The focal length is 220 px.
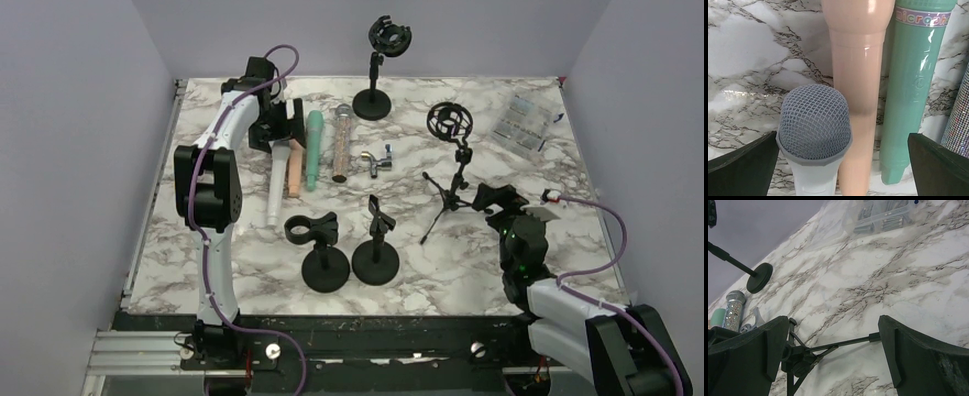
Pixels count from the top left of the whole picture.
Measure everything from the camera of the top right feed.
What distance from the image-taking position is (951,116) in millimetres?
215

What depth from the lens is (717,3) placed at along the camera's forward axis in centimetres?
14.8

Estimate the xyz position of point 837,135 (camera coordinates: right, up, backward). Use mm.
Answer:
(-1, -21, -123)

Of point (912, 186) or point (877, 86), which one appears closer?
point (877, 86)

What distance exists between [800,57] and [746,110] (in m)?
0.06

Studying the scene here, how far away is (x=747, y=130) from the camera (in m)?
0.19

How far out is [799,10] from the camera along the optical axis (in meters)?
0.16

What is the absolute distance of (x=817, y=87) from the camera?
13.3 cm

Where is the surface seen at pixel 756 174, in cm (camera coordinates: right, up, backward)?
(-4.2, -3.9, -11.5)

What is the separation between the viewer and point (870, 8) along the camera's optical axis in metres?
0.12

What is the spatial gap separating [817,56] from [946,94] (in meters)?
0.13

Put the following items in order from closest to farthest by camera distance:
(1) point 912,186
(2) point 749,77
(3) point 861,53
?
1. (3) point 861,53
2. (2) point 749,77
3. (1) point 912,186

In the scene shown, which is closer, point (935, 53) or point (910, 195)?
point (935, 53)

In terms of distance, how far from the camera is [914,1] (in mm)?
128

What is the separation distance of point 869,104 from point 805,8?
0.08 metres

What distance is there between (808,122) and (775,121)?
83 millimetres

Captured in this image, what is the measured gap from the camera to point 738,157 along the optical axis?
0.10 m
